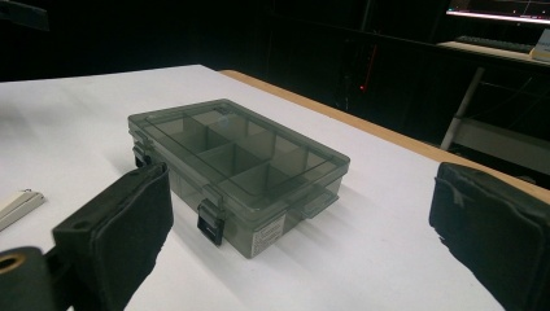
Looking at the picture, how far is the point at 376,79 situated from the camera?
1.891m

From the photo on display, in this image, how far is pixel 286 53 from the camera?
1652mm

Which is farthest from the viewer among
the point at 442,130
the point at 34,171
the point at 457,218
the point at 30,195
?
the point at 442,130

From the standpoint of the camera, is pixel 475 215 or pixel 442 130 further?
pixel 442 130

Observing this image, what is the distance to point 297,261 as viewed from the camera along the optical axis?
0.725ft

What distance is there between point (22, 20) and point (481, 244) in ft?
1.555

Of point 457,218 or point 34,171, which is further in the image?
point 34,171

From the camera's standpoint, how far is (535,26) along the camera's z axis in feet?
4.103

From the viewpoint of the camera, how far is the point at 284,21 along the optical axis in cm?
128.2

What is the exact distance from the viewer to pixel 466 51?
3.091 feet

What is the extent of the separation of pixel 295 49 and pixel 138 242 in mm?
1685

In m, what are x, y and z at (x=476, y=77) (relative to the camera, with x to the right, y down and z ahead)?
(0.956, -0.371, 1.323)

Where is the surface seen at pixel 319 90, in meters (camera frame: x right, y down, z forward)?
(0.268, -0.388, 1.673)

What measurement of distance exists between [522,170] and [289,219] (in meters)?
1.962

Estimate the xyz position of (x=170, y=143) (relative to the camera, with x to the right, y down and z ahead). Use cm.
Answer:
(-9.6, -1.1, 25.9)

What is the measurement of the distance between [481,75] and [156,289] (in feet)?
5.289

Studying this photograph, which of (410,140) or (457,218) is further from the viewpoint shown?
(410,140)

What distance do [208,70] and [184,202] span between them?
0.490 metres

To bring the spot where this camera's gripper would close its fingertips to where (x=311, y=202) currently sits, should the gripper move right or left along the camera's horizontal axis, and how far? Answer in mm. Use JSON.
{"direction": "right", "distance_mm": 21}

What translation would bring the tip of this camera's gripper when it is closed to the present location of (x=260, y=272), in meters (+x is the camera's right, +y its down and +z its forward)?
(-0.020, 0.080, 0.095)

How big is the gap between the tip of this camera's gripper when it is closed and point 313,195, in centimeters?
12.9

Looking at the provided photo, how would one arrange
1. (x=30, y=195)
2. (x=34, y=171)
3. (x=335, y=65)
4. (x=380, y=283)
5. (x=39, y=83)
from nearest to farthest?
1. (x=380, y=283)
2. (x=30, y=195)
3. (x=34, y=171)
4. (x=39, y=83)
5. (x=335, y=65)

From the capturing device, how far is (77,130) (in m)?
0.359

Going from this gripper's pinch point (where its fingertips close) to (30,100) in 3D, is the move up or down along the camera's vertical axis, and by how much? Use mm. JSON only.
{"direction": "up", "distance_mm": 89}

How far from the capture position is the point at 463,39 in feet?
4.006

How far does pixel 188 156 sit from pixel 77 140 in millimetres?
191

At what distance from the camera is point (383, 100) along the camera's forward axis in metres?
1.713
